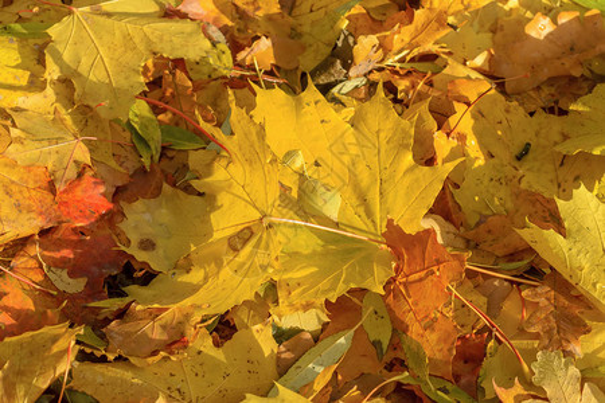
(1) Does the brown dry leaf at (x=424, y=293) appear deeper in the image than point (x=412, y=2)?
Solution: no
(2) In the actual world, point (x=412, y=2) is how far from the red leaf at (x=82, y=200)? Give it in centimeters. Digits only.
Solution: 24.1
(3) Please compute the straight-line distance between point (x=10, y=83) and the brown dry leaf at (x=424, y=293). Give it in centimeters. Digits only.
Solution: 25.5
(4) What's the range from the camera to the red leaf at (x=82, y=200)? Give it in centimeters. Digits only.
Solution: 50.3
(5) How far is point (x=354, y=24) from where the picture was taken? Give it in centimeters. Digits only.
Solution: 56.5
